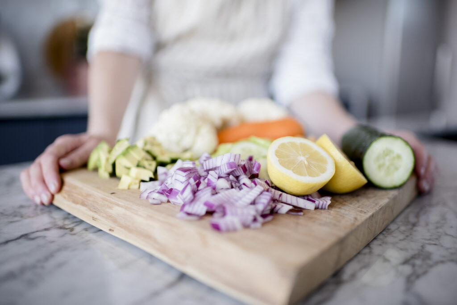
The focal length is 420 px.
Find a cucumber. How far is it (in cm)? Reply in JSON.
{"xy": [380, 156], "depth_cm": 41.3}
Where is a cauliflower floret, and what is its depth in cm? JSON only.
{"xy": [184, 131], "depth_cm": 49.2}
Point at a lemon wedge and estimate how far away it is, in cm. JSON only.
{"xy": [298, 166], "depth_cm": 36.6}
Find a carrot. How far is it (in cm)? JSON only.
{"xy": [262, 130], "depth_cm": 54.7}
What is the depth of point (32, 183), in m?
0.433
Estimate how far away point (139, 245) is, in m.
0.338
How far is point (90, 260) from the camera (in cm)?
32.4
